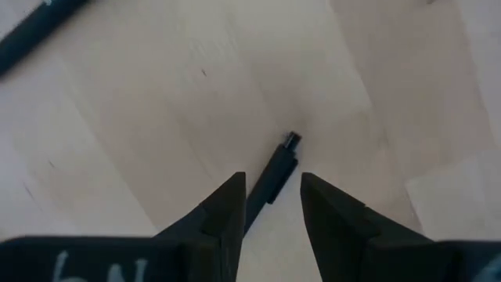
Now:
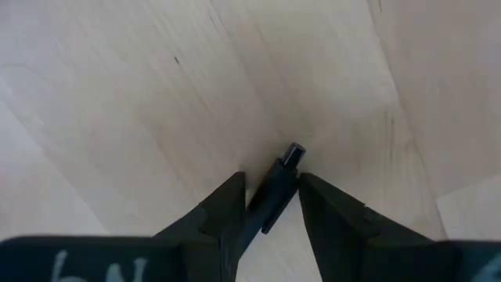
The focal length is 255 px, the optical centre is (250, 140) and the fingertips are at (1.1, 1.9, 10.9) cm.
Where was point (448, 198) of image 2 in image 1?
[415, 184]
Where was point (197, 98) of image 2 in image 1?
[218, 100]
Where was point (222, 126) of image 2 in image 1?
[237, 120]
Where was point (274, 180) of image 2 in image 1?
[277, 160]
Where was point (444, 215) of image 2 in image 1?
[412, 197]
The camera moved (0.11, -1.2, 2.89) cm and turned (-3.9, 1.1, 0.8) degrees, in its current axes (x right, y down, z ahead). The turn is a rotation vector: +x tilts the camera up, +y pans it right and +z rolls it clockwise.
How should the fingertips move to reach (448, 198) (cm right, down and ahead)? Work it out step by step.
In image 1: (415, 184)
Lens distortion: small
Corrected for the turn = (415, 184) rotated by (3.9, -1.1, -0.8) degrees = (407, 164)
Disparity in x = 407 − 448 = -41 px
Pixels from centre = 407 − 250 = 157 px
Depth = (focal length × move right − pixels from centre × move ahead) / disparity = (255 × 0.11 − 157 × 2.89) / (-41) = (28.05 − 453.73) / (-41) = -425.68 / (-41) = 10.4 cm
Right of the camera = (x − centre x) × depth / focal length = (448 − 250) × 10.4 / 255 = 8.1 cm
Down from the camera = (y − centre y) × depth / focal length = (198 − 140) × 10.4 / 255 = 2.4 cm
Offset = (right, down, depth) − fingertips = (8.1, 2.4, 10.4) − (1.1, 1.9, 10.9) = (7.0, 0.5, -0.5) cm
Is that point where the fingertips would close? no
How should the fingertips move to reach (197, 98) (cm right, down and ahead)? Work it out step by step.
In image 1: (218, 100)
Lens distortion: small
Corrected for the turn = (218, 100) rotated by (3.9, -1.1, -0.8) degrees = (212, 82)
Disparity in y = 82 − 98 = -16 px
Pixels from centre = 82 − 140 = -58 px
Depth = (focal length × move down − pixels from centre × move ahead) / disparity = (255 × (-1.2) − (-58) × 2.89) / (-16) = (-306 − (-167.62)) / (-16) = -138.38 / (-16) = 8.6 cm
Right of the camera = (x − centre x) × depth / focal length = (197 − 250) × 8.6 / 255 = -1.8 cm
Down from the camera = (y − centre y) × depth / focal length = (98 − 140) × 8.6 / 255 = -1.4 cm
Offset = (right, down, depth) − fingertips = (-1.8, -1.4, 8.6) − (1.1, 1.9, 10.9) = (-2.9, -3.3, -2.3) cm
Is that point where the fingertips would close? no
